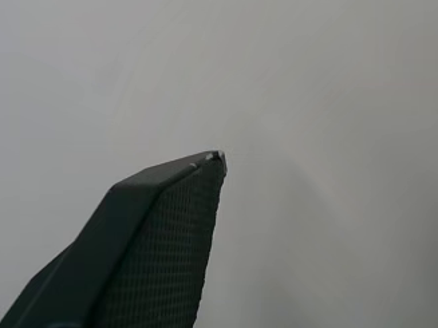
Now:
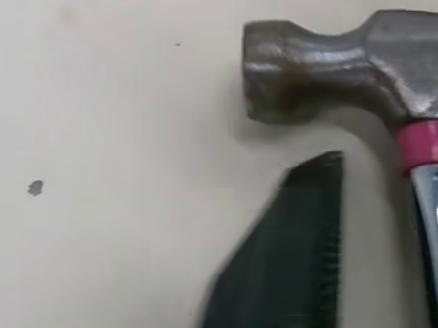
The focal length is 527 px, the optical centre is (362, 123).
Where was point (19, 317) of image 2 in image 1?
out of view
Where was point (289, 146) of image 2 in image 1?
out of view
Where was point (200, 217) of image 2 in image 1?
out of view
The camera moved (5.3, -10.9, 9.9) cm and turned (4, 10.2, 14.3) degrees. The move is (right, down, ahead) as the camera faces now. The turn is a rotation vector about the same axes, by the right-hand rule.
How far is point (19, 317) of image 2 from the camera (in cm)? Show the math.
Match in image 1: out of view, so can't triangulate
Depth by eye ≈ 9.2 cm
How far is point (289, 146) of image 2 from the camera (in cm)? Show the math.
Match in image 1: out of view, so can't triangulate
Depth by eye ≈ 10.7 cm
